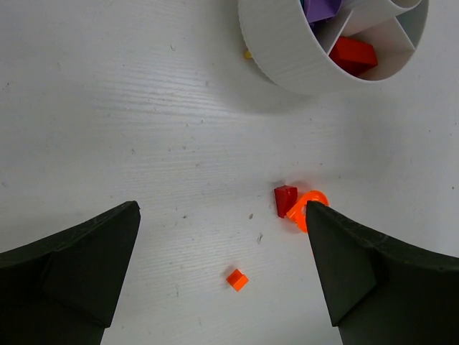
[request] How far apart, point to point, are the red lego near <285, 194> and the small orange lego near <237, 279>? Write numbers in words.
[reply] four inches
